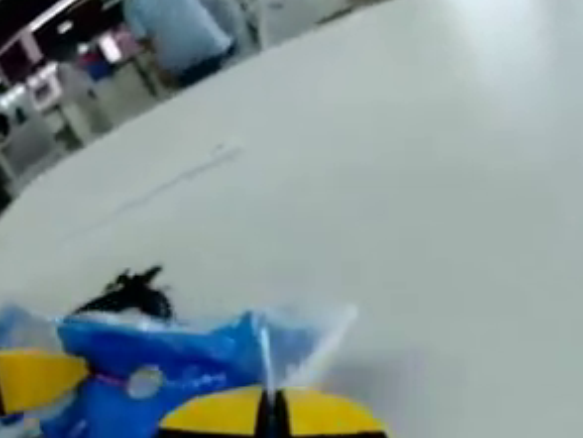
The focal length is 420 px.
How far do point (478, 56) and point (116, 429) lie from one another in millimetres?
495

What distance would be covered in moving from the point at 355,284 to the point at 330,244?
47mm

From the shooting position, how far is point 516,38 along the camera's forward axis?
0.433 metres

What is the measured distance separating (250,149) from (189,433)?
425 mm

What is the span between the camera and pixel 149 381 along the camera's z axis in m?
0.153

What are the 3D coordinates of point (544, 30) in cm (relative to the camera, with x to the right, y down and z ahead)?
(32.2, -23.1, 42.0)

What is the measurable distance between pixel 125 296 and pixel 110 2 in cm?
343.3

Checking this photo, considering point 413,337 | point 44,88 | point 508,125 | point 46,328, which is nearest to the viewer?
point 413,337

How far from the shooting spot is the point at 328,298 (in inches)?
9.63

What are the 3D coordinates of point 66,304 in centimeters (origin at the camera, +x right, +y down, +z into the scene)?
(-22.5, 8.8, 37.4)

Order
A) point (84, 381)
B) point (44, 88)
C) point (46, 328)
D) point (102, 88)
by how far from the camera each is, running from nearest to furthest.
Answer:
point (84, 381)
point (46, 328)
point (44, 88)
point (102, 88)

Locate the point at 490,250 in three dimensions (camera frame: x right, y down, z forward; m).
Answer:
(0.112, 0.018, 0.217)

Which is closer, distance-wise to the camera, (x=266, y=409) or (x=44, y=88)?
(x=266, y=409)

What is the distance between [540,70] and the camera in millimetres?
348

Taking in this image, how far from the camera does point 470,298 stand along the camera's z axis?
19.9cm

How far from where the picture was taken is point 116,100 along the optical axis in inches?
135.92

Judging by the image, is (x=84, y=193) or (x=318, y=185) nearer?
(x=318, y=185)

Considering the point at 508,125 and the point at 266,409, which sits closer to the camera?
the point at 266,409

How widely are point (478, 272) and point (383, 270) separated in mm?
57

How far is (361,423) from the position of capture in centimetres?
8.8

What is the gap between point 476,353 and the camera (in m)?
0.173

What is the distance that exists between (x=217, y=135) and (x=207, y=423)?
543mm

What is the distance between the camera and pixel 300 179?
1.239 ft
